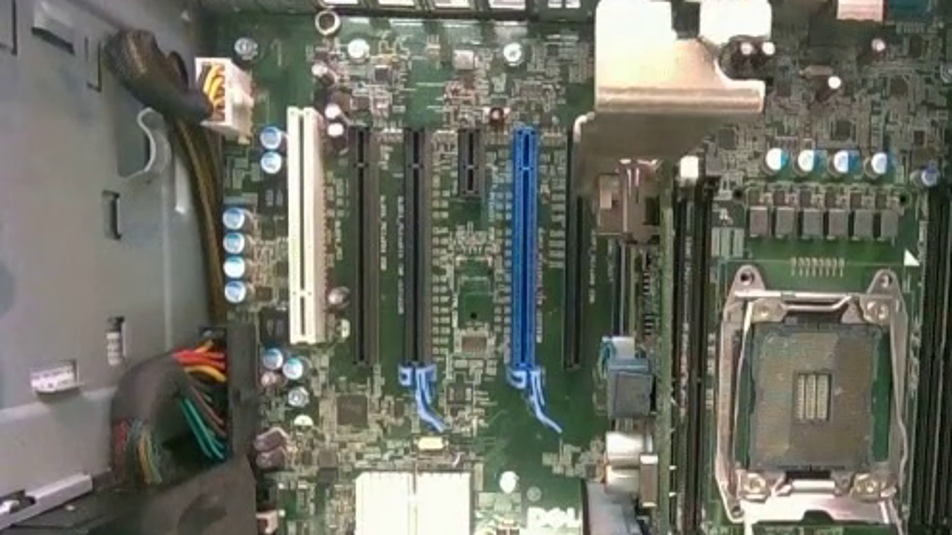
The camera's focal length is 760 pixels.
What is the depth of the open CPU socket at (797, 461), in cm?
31.1
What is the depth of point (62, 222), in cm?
20.6
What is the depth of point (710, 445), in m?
0.303
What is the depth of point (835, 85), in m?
0.282
